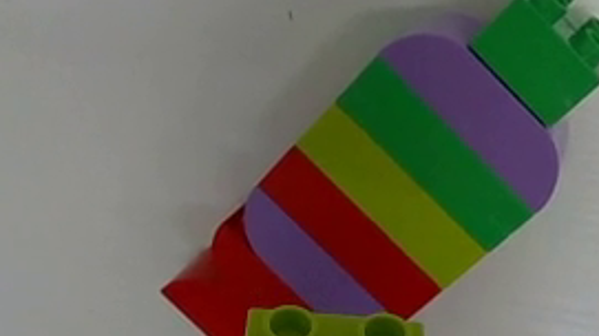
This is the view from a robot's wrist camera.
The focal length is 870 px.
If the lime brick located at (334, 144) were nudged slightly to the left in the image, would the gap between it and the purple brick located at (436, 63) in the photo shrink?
No
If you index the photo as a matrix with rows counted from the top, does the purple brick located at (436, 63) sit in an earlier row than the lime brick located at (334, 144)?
Yes
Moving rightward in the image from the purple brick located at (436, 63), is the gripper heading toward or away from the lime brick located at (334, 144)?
Away from
